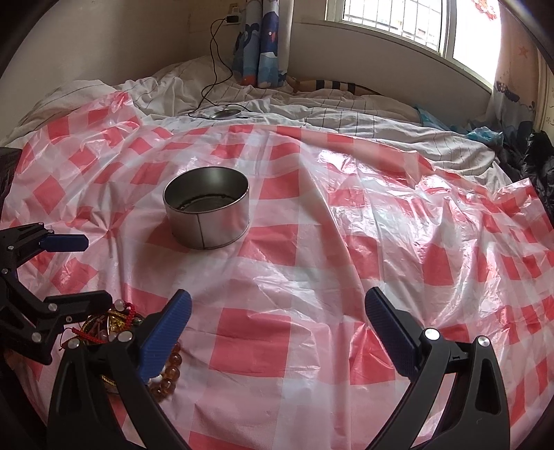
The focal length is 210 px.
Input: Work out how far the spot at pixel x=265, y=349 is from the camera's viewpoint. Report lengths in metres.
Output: 0.141 m from the camera.
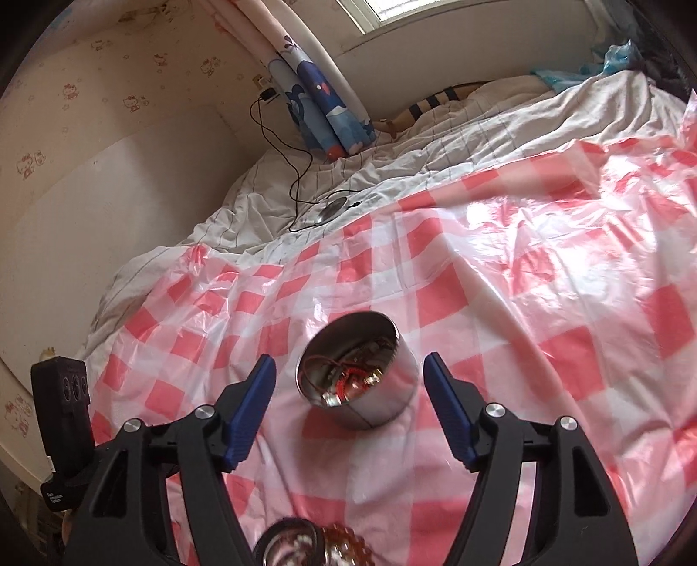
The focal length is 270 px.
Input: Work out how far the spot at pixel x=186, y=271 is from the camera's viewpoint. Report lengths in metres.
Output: 0.475 m from the camera.
